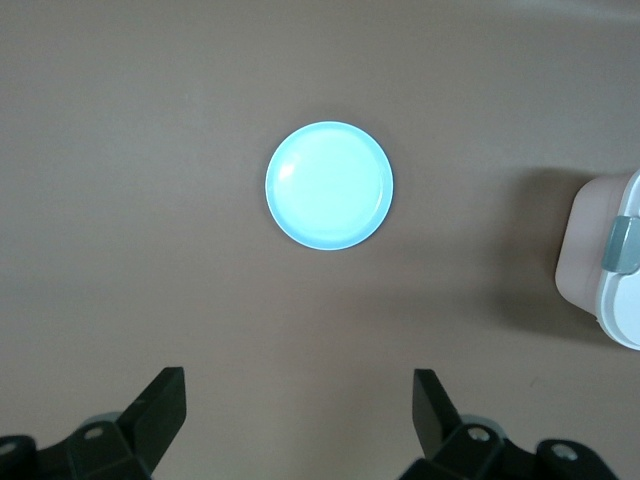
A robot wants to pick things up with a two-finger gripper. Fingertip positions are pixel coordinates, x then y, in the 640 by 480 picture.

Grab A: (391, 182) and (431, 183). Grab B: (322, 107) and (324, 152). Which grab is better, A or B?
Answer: B

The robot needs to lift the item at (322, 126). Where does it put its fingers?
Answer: [[357, 213], [379, 234]]

